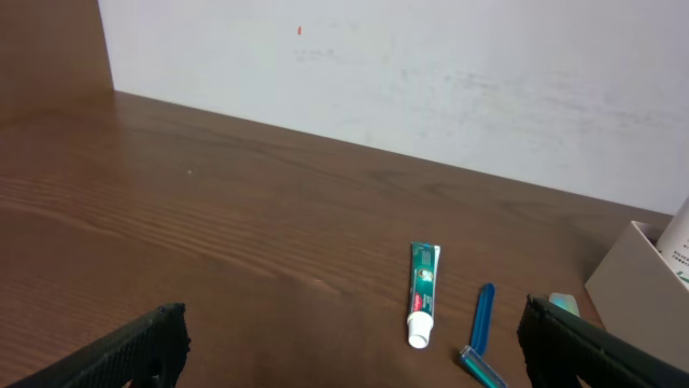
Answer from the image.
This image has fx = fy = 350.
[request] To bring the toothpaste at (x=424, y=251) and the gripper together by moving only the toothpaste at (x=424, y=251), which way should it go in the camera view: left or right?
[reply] left
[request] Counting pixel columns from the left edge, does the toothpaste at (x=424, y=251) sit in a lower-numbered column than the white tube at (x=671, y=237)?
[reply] yes
